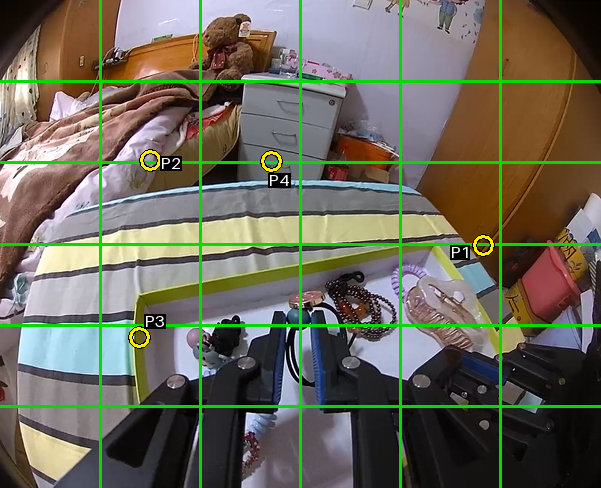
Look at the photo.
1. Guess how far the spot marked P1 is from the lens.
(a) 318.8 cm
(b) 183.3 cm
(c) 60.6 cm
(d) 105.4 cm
c
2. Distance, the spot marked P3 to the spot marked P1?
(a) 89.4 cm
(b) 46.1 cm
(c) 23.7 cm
a
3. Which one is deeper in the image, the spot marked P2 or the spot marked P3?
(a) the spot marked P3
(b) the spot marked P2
b
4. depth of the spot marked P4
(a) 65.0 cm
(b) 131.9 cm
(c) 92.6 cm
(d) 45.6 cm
c
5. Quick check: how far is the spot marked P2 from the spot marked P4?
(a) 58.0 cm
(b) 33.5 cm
a
